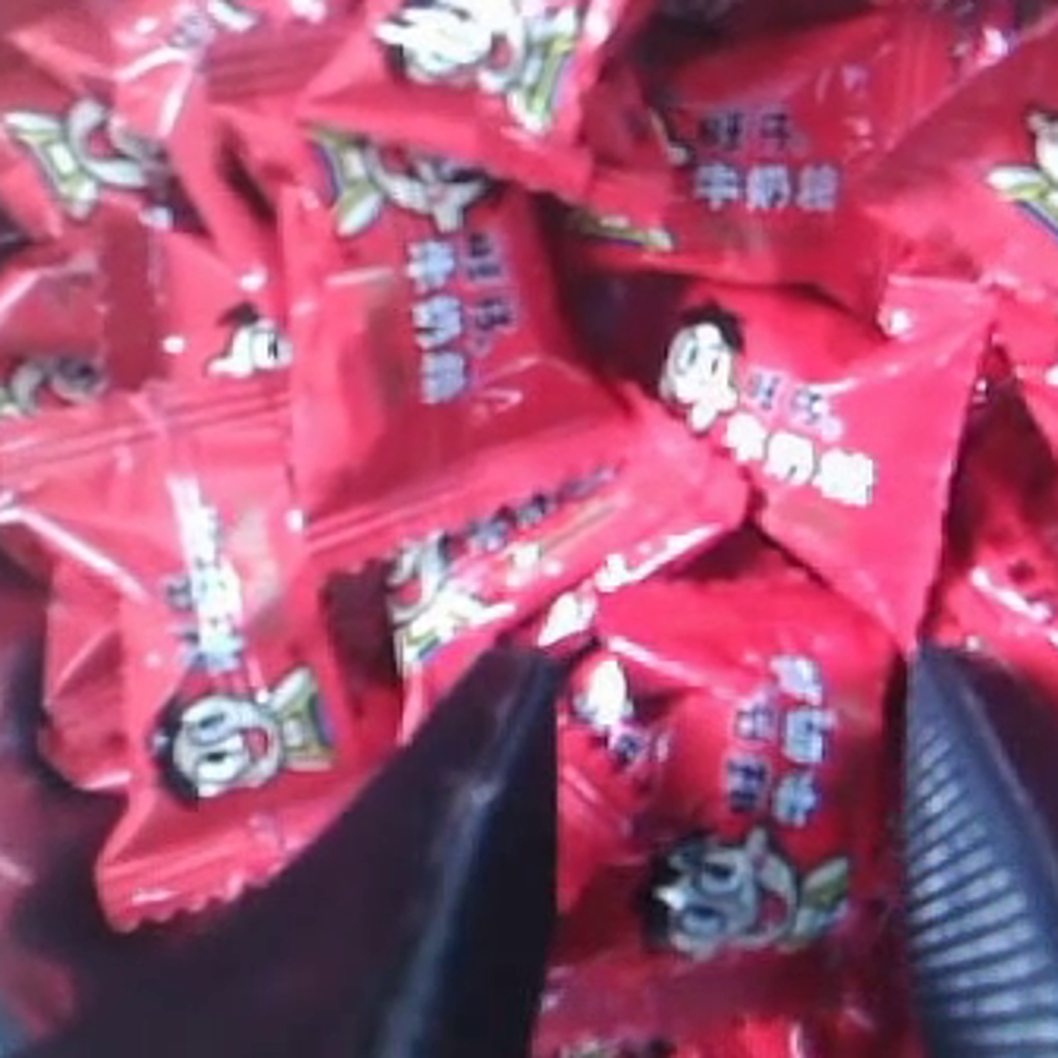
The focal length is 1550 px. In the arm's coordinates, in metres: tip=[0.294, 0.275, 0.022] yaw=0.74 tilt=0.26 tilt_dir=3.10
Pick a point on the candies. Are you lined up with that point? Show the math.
Candies: at (741, 864)
Spot straight below the gripper: (735, 755)
Offset right in the picture: about 0.000 m
Offset up in the picture: about -0.008 m
Picture right, in the arm's axes = (cos(yaw), sin(yaw)) = (cos(0.74), sin(0.74)) = (0.738, 0.674)
Picture up, in the arm's axes = (-sin(yaw), cos(yaw)) = (-0.674, 0.738)
Move = offset right * picture right + offset up * picture up = 0.000 * (0.738, 0.674) + (-0.008) * (-0.674, 0.738) = (0.005, -0.006) m
New position = tip + move = (0.294, 0.275) + (0.005, -0.006) = (0.299, 0.269) m
Distance to move = sqrt(0.005^2 + (-0.006)^2) = 0.008 m
Lined up (within 0.02 m)? 0.008 < 0.02, so yes
